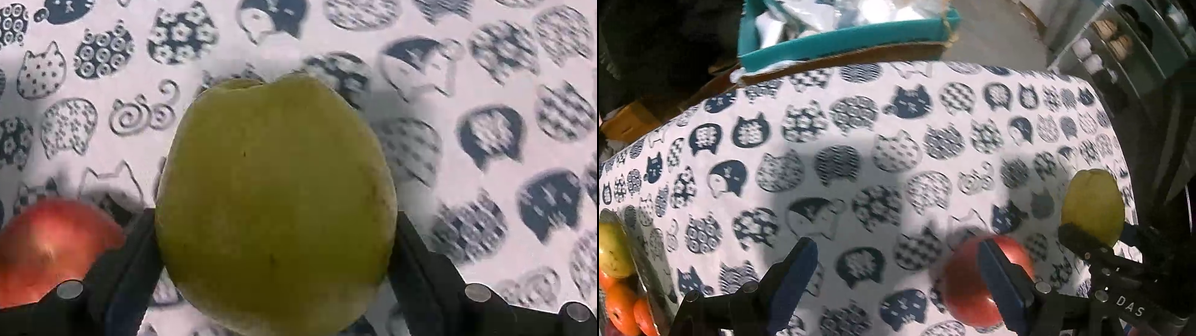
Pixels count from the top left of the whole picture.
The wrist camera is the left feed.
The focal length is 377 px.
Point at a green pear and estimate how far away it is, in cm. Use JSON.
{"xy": [274, 210], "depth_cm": 8.0}
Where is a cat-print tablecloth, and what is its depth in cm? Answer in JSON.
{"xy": [412, 2], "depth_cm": 20.2}
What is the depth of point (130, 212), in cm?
18.7
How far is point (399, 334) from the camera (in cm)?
15.3
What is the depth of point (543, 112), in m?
0.17
